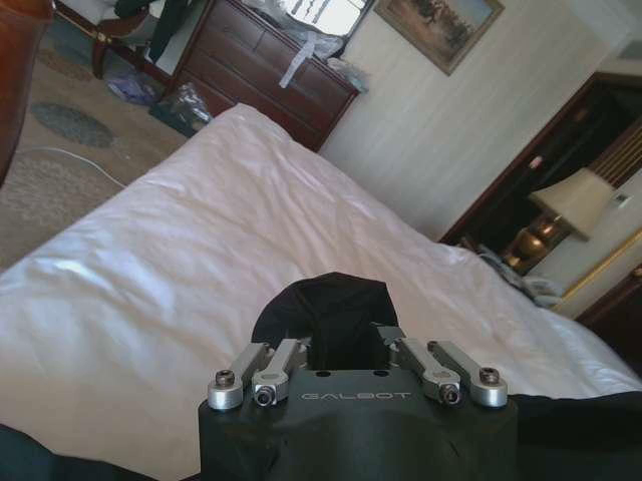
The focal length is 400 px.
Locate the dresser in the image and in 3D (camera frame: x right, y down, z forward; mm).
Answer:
(264, 82), at (-419, -1160, 2797)

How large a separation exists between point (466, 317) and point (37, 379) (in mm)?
1091

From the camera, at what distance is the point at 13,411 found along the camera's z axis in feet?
0.979

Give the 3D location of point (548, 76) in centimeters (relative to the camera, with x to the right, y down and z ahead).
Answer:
(187.5, -141.3, 327.2)

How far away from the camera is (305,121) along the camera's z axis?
2.927m

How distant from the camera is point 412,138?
3.489 metres

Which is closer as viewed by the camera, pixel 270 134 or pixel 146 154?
pixel 270 134

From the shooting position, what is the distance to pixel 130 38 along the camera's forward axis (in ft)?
8.205

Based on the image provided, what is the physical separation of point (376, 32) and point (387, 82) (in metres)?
0.387

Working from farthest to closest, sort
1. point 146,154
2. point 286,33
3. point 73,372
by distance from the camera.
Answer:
point 286,33 → point 146,154 → point 73,372

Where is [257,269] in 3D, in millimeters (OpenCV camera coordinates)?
(-109, 39, 656)

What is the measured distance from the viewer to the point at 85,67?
2527 millimetres

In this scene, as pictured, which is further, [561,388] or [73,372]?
[561,388]

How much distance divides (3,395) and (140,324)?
0.143 m

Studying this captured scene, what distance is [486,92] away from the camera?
3.325m

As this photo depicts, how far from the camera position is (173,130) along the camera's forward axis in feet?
8.563

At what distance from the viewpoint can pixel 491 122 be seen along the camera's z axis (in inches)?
135.44

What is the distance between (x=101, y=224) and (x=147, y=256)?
8.4 cm
